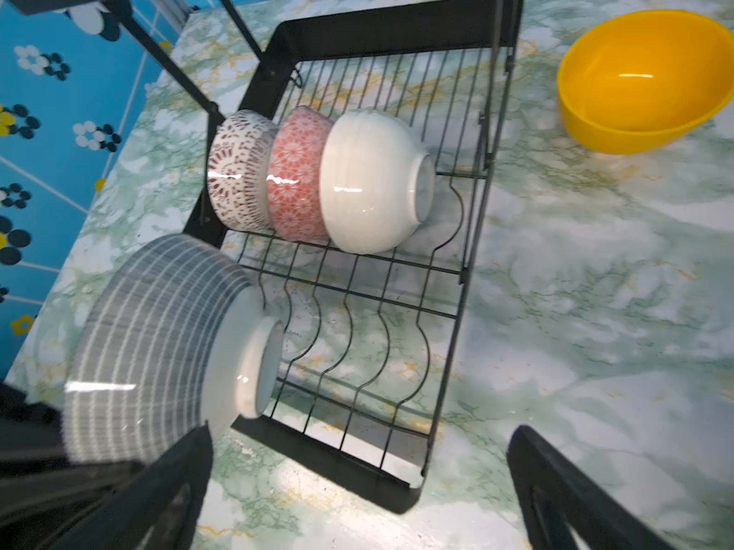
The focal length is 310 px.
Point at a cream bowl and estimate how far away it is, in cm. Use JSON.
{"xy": [370, 181], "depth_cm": 22.3}
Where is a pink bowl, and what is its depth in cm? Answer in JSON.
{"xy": [299, 176], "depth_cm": 24.5}
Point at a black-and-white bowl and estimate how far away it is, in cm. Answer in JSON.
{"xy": [240, 172], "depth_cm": 27.6}
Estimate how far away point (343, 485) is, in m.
0.208
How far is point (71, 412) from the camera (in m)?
0.111
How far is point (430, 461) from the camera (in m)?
0.249
